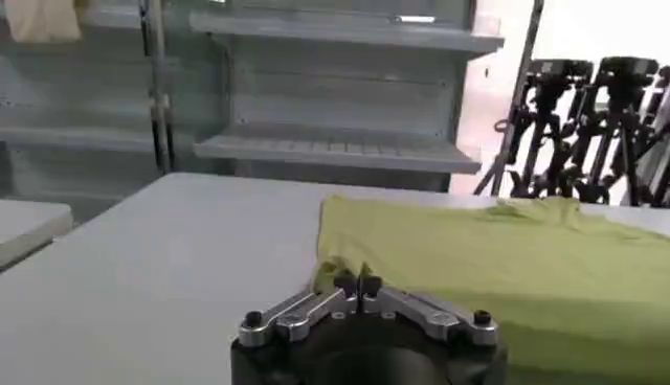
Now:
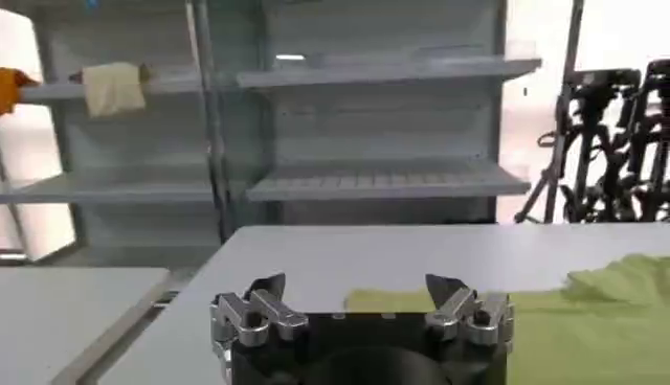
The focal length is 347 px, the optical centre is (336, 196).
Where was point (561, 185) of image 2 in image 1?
[511, 171]
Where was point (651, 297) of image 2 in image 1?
[566, 265]
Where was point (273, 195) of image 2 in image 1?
[222, 151]
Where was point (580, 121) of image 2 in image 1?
[535, 109]
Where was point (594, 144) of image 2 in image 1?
[544, 133]
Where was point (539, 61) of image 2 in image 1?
[502, 40]
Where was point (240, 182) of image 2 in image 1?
[186, 135]
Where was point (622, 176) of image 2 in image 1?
[566, 166]
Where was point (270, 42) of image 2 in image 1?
out of view
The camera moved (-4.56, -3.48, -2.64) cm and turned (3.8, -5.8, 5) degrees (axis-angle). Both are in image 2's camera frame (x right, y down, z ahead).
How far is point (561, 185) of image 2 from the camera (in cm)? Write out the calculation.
In image 1: (511, 171)
Lens distortion: small
Corrected for the turn = (511, 171) rotated by (-3.8, 5.8, -5) degrees = (555, 176)
Shift in y = 176 − 185 = -9 px, too small to triangulate
Depth by eye ≈ 131.9 cm
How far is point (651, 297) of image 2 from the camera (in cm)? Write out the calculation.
In image 1: (566, 265)
Lens distortion: small
Corrected for the turn = (566, 265) rotated by (-3.8, 5.8, -5) degrees = (631, 272)
Shift in y = 272 − 297 = -25 px
Pixels from centre = 272 − 196 = 76 px
Depth = (focal length × move down − pixels from centre × move ahead) / shift = (347 × (-3.48) − 76 × (-2.64)) / (-25) = (-1207.56 − (-200.64)) / (-25) = -1006.92 / (-25) = 40.3 cm
